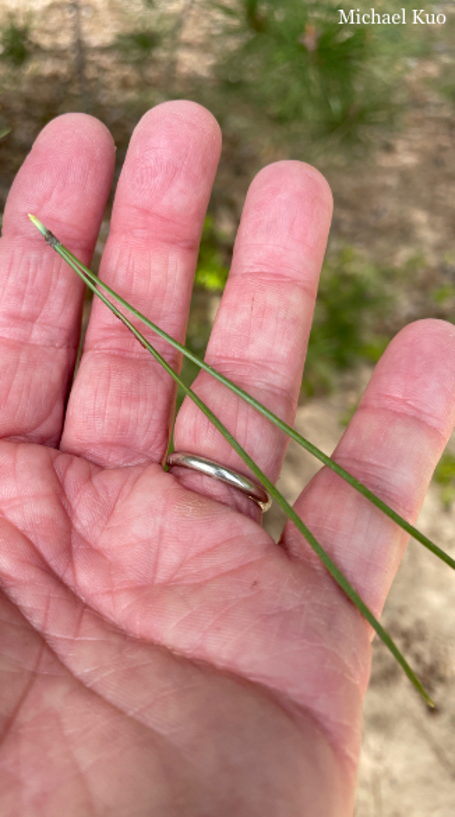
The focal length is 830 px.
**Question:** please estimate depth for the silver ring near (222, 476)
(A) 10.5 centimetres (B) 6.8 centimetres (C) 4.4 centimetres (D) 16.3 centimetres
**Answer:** (D)

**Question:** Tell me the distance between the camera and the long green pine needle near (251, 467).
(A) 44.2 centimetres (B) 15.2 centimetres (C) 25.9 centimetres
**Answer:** (B)

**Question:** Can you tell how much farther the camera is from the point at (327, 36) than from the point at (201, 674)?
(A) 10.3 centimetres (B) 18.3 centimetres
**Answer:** (A)

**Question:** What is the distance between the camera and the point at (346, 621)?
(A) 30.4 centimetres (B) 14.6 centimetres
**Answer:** (B)

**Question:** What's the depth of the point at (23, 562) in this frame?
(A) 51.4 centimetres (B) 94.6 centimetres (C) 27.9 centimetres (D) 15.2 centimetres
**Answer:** (D)

